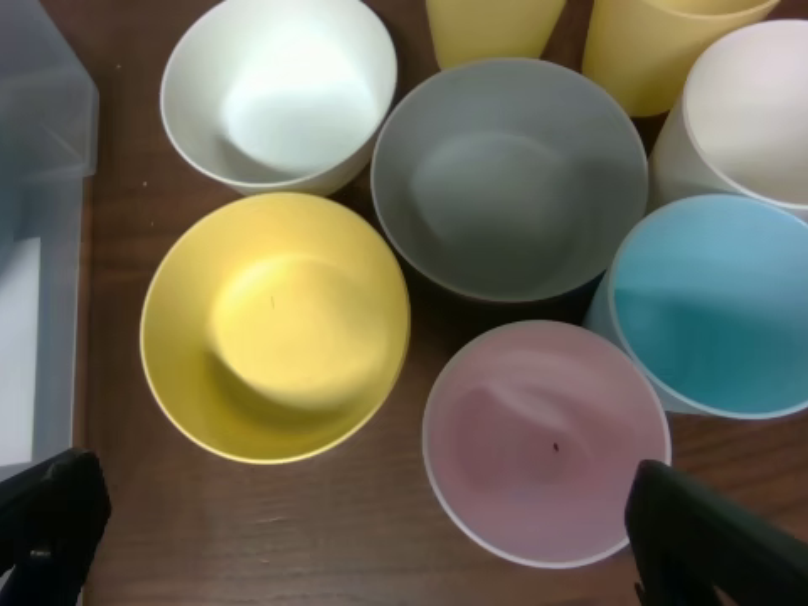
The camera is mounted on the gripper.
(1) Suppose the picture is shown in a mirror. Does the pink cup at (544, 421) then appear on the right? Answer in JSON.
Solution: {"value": "no"}
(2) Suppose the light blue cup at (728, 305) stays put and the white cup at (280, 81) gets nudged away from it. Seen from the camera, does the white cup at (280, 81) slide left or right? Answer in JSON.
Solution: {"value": "left"}
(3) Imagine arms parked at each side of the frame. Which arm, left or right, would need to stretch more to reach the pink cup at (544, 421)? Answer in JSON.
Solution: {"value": "left"}
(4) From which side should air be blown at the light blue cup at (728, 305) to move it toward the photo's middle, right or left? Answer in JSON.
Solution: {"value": "right"}
